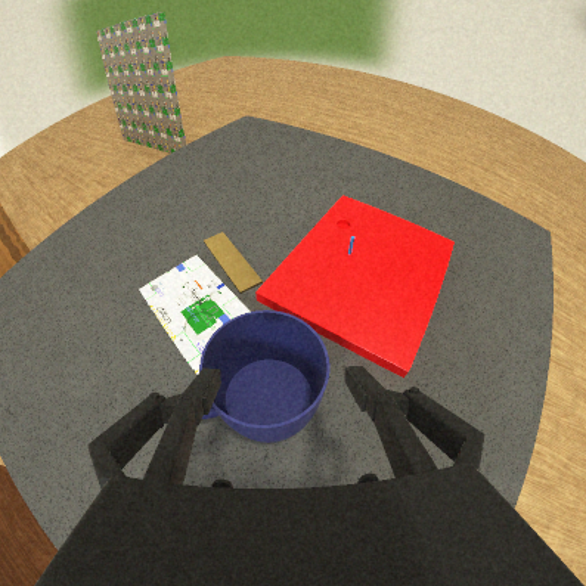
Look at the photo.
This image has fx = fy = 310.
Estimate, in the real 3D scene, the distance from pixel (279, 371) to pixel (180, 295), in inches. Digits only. 5.5
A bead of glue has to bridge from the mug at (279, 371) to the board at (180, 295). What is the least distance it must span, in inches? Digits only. 0.5
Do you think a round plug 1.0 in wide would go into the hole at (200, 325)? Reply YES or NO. YES
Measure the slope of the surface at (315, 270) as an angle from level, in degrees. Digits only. 0
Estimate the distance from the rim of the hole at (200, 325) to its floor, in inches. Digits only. 0.2
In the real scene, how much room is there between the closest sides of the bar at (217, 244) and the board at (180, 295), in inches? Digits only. 0.4
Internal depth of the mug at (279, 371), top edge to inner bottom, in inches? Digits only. 2.9
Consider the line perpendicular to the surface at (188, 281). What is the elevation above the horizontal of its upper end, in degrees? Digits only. 90
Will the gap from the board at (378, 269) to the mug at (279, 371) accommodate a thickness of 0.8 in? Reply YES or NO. YES
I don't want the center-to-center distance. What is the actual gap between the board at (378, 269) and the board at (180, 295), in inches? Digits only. 0.7
